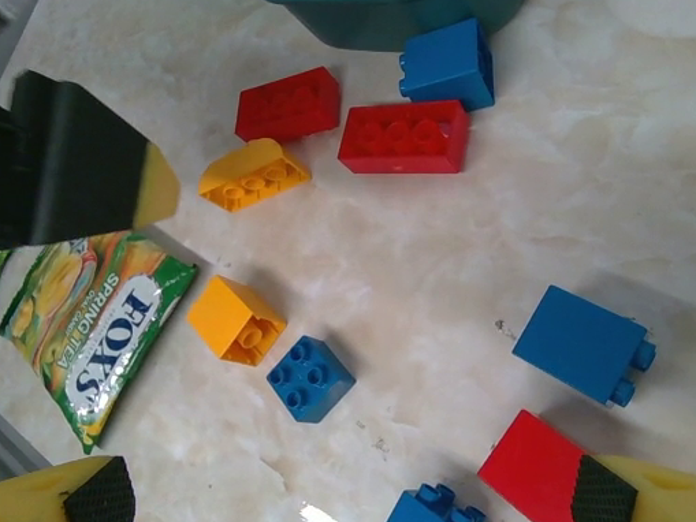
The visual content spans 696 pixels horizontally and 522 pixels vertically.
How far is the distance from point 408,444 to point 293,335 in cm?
9.0

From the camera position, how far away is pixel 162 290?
338 millimetres

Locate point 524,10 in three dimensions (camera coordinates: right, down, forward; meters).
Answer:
(0.095, -0.135, 0.292)

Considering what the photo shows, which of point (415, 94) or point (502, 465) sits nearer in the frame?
point (502, 465)

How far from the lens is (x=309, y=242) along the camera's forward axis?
0.32m

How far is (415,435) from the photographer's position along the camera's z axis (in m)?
0.25

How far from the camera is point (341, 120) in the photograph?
332 millimetres

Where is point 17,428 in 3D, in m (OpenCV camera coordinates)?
(-0.250, 0.127, 0.401)

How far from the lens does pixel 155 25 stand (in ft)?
1.54

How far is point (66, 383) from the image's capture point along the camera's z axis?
0.35 meters

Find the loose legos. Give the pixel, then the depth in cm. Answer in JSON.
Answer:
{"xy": [311, 376], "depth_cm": 26.5}

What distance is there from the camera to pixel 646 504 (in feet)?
0.23

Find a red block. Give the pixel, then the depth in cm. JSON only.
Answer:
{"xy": [535, 473], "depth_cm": 19.2}

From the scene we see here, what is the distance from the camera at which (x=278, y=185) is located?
33.4 centimetres

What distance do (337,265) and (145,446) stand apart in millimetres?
168

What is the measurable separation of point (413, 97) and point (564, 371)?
0.16 meters

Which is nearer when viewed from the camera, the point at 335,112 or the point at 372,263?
the point at 372,263

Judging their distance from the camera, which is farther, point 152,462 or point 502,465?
point 152,462

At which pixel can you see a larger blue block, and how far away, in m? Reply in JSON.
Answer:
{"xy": [585, 342], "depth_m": 0.198}

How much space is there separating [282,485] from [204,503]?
5.4cm
